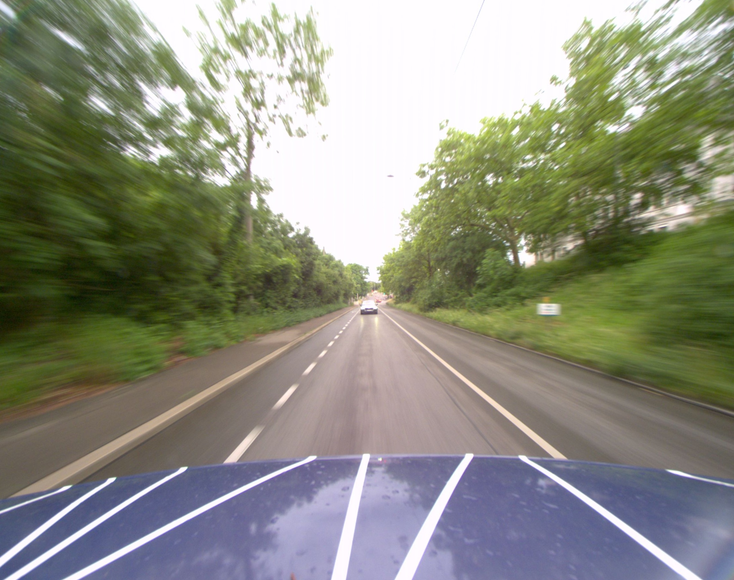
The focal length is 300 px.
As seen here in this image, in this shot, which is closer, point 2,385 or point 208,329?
point 2,385

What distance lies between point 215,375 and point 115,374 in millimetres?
1679

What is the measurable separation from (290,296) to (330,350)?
957cm

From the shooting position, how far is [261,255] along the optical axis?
1507 cm

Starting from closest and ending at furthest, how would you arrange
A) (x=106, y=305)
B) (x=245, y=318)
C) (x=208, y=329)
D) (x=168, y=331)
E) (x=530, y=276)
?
1. (x=106, y=305)
2. (x=168, y=331)
3. (x=208, y=329)
4. (x=245, y=318)
5. (x=530, y=276)

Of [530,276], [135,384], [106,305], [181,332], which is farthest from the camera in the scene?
[530,276]

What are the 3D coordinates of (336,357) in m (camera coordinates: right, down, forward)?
(-0.89, 1.99, 8.83)

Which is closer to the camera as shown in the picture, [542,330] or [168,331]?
[168,331]

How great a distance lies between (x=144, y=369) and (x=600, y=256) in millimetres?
18565

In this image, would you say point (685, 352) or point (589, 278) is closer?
point (685, 352)

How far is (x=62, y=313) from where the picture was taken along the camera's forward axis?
685 centimetres

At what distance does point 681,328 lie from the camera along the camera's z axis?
236 inches

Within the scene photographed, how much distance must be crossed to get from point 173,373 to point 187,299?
3.24 metres

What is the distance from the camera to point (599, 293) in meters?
11.9

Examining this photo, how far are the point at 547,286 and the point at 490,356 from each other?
7.96 metres

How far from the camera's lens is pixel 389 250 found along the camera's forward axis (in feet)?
206

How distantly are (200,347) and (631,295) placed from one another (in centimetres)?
1294

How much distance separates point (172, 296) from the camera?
8.61m

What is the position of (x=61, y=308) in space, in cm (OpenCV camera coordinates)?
(-684, 43, 680)

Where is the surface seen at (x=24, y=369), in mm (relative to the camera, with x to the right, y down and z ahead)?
(-5709, 1321, 5028)

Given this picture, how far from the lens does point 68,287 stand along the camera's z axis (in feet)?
24.6

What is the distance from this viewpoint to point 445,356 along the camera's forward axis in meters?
8.81

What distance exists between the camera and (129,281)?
27.2 feet
